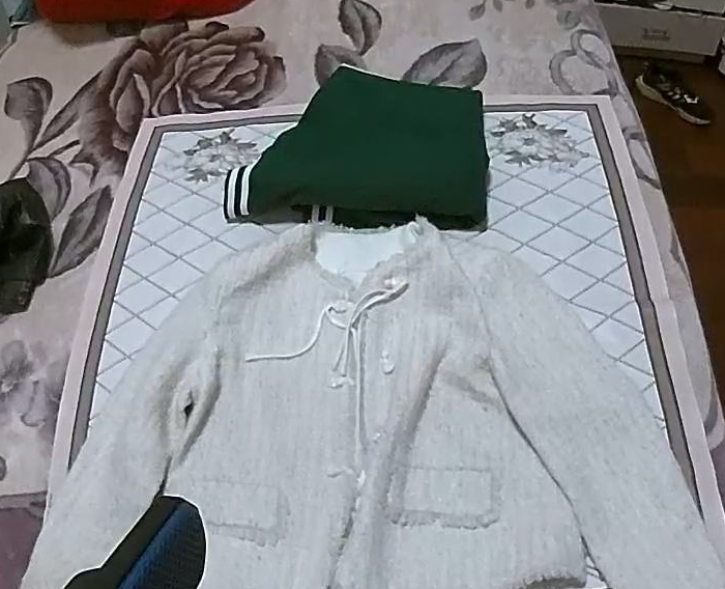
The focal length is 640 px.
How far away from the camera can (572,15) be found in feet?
3.826

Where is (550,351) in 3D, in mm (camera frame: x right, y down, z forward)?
(237, 72, 779)

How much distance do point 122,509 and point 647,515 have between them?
622 millimetres

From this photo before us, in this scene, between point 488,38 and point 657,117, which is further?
point 657,117

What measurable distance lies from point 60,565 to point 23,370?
305 mm

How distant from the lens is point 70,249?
3.135 ft

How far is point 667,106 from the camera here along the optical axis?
160.5cm

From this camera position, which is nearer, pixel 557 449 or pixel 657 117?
pixel 557 449

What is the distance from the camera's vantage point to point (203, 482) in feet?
2.376

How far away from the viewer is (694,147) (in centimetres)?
152.0

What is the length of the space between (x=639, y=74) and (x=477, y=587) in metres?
1.587

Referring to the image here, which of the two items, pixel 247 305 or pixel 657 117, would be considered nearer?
pixel 247 305

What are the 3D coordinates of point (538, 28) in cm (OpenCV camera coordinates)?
(32.9, -53.0, 114.8)

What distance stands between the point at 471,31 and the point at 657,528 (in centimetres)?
95.4

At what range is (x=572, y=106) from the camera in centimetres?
101.4

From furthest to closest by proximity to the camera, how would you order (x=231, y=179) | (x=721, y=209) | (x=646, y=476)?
1. (x=721, y=209)
2. (x=231, y=179)
3. (x=646, y=476)

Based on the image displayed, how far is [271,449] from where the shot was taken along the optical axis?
745 mm

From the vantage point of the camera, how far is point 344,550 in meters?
0.658

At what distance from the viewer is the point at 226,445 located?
750 mm

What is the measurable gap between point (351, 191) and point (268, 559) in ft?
1.617

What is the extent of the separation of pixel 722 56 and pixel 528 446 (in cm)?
157.1

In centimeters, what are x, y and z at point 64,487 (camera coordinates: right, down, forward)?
(-39.6, 24.1, 73.6)

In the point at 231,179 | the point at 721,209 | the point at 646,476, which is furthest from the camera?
the point at 721,209
